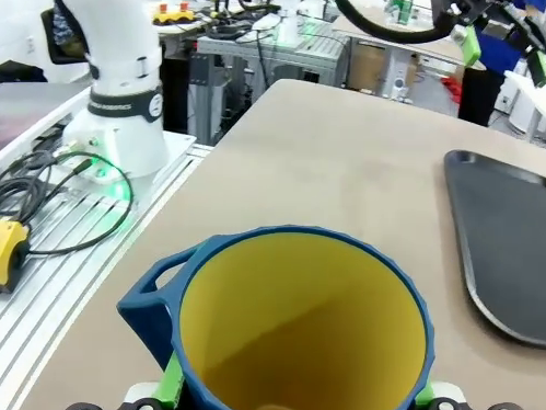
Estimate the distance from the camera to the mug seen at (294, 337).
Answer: Roughly 15.0cm from the viewpoint.
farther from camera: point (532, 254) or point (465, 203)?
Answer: I'd go with point (465, 203).
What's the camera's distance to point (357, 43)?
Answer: It's about 315.6cm away.
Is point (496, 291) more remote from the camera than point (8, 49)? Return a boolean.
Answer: False
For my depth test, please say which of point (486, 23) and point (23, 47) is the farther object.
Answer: The more distant is point (23, 47).
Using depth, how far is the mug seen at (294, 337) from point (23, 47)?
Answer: approx 315.4cm
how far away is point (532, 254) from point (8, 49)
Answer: I get 313.6cm.
